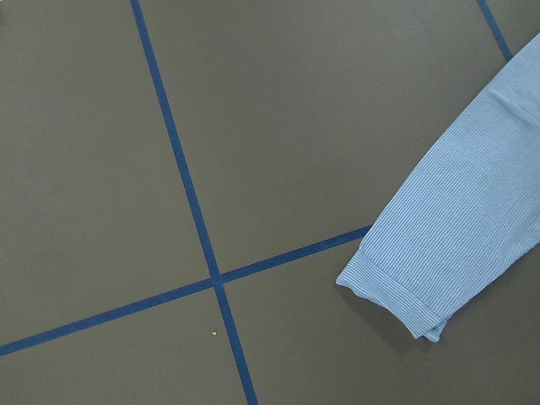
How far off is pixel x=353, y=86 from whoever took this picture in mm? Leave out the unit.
450
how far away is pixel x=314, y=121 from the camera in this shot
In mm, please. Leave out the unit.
442
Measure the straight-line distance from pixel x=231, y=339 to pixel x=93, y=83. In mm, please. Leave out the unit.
323
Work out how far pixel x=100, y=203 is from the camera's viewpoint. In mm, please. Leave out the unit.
421
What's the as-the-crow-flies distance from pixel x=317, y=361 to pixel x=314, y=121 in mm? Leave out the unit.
256
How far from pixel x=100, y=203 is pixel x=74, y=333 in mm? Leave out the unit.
135
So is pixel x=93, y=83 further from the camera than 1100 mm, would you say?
nope
